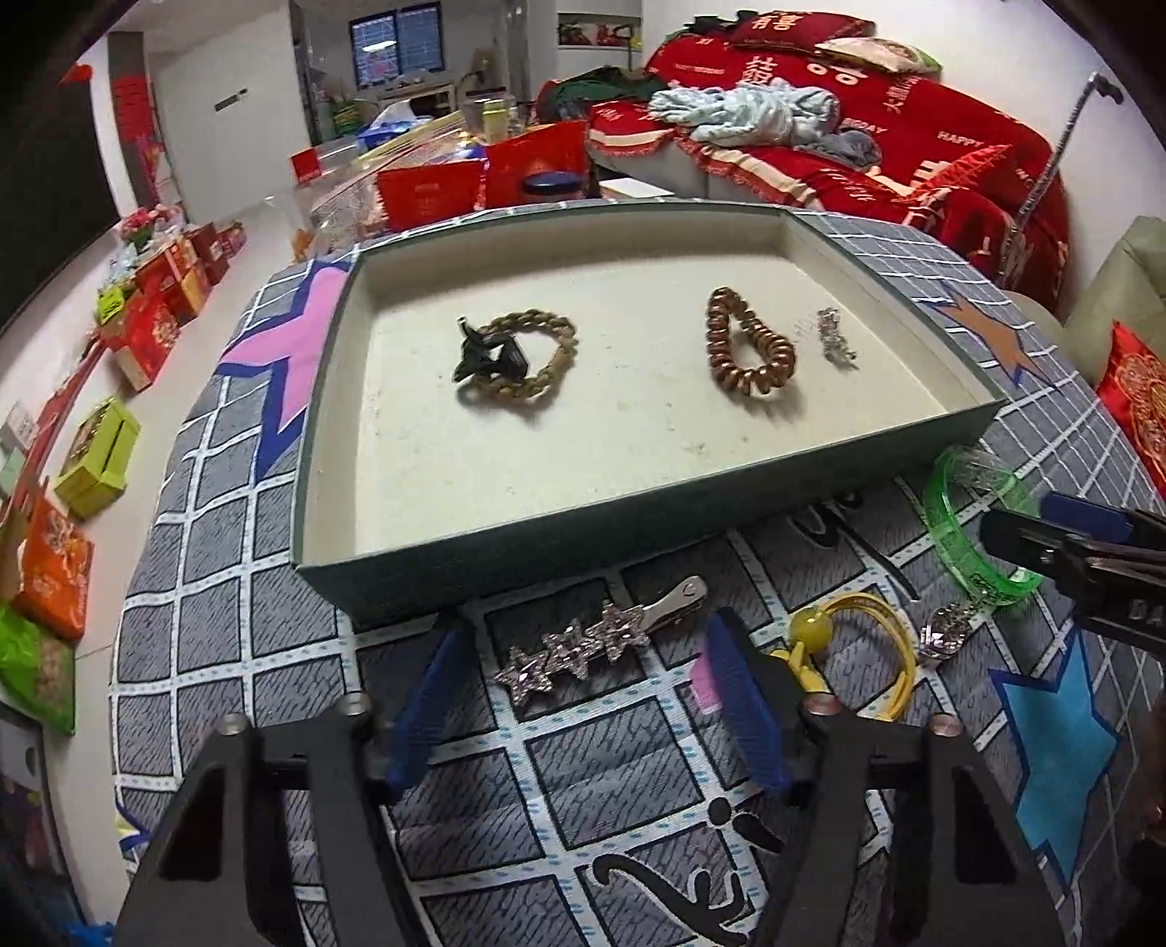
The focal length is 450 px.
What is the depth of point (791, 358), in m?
0.170
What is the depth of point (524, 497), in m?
0.150
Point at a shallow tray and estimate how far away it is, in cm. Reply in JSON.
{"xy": [435, 494], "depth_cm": 15.1}
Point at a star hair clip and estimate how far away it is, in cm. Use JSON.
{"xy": [617, 629], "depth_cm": 11.9}
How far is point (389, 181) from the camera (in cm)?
48.4
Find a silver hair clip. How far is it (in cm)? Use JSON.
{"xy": [836, 347], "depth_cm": 19.8}
